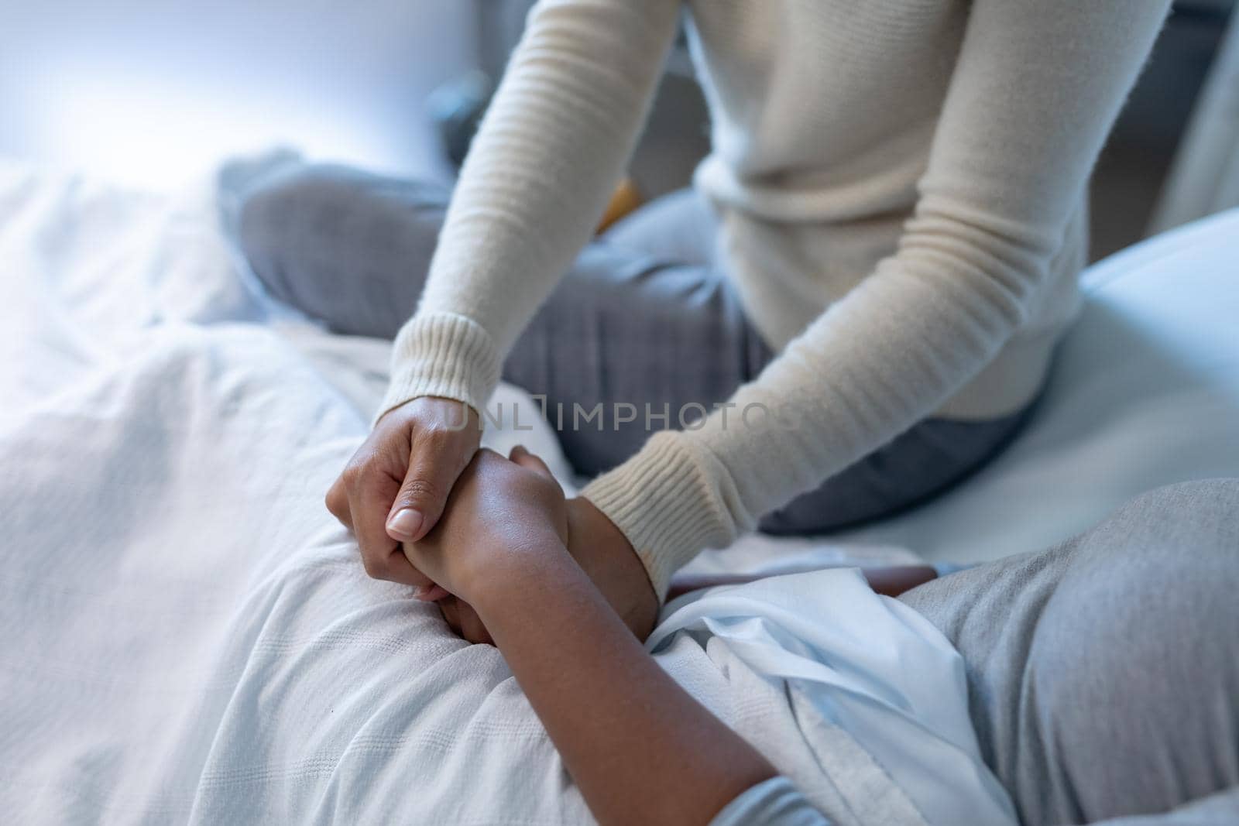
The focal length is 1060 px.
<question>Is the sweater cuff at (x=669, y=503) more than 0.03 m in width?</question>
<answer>Yes</answer>
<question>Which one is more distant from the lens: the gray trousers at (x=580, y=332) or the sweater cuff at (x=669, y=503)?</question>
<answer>The gray trousers lies farther out.</answer>
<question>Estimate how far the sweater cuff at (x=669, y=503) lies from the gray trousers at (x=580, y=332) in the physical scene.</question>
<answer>approx 24.6 cm</answer>
